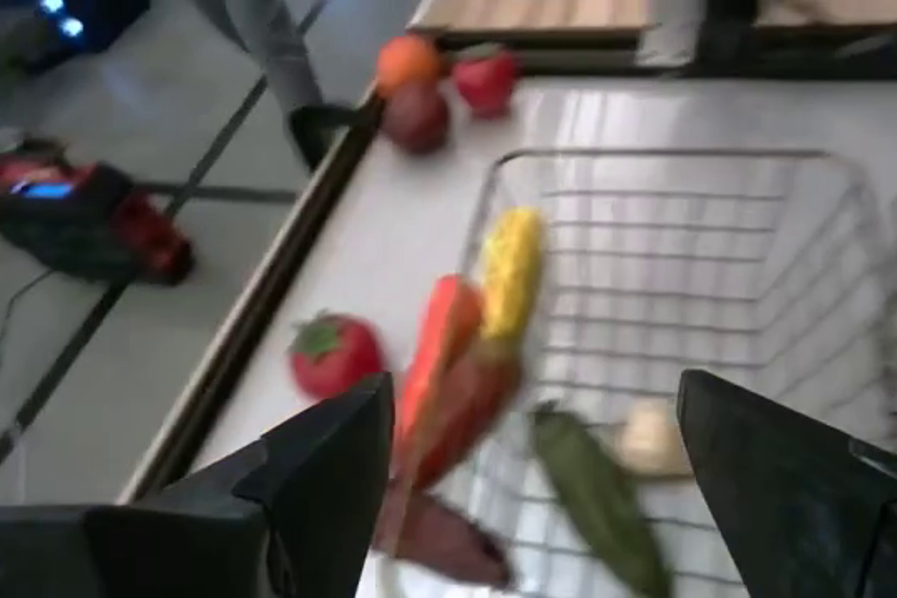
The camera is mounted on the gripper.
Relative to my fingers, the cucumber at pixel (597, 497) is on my right.
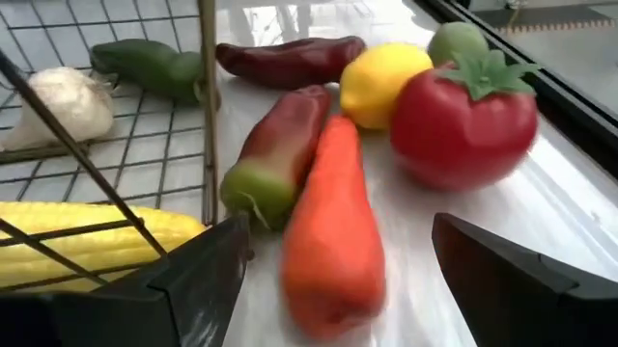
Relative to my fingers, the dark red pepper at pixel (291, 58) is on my left.
